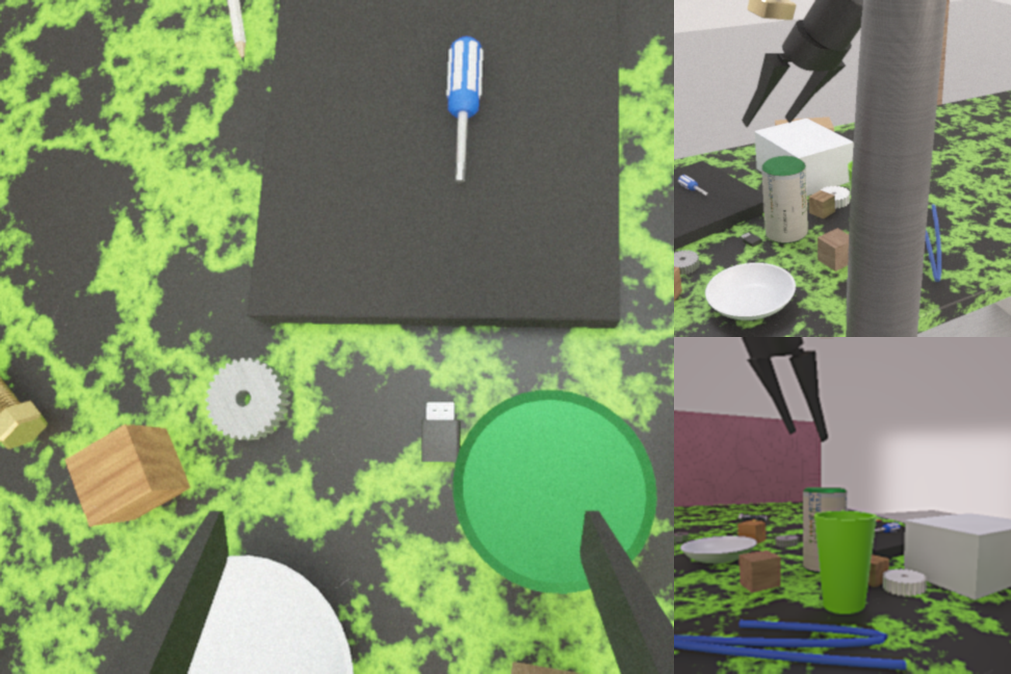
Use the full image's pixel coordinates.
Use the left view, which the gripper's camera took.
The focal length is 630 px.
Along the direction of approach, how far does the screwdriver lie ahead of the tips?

244 millimeters

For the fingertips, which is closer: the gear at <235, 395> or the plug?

the plug

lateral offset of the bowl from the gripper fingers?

71 millimeters to the left

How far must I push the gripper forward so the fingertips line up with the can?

61 millimeters

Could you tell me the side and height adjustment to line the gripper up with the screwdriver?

31 millimeters to the right and 84 millimeters up

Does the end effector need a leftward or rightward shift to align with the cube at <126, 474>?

left

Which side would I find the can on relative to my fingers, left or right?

right

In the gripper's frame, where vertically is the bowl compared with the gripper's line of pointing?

177 millimeters down

